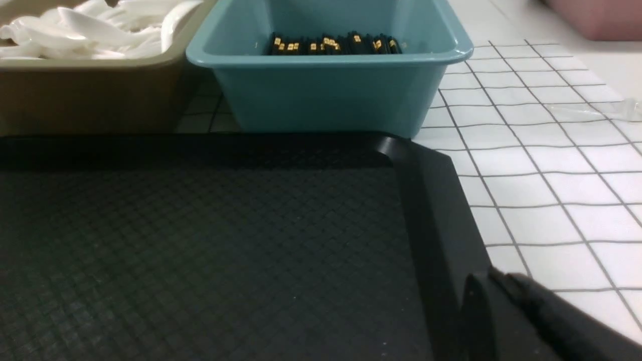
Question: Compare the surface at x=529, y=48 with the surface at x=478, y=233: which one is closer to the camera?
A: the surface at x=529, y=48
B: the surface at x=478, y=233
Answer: B

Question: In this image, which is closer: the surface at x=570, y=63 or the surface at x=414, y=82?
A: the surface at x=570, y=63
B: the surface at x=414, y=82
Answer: B

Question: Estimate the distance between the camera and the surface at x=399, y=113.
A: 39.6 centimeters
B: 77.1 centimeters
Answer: A

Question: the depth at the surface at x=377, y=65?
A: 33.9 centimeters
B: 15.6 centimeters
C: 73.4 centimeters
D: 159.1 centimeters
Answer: A

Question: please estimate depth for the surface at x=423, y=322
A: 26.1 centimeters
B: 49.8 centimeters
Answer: A

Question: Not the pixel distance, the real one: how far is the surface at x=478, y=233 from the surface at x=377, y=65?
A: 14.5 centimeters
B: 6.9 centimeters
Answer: A

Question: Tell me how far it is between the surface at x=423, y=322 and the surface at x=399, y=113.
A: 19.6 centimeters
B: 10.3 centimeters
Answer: A

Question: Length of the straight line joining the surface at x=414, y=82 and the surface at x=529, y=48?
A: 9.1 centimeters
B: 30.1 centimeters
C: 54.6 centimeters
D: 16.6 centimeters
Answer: B

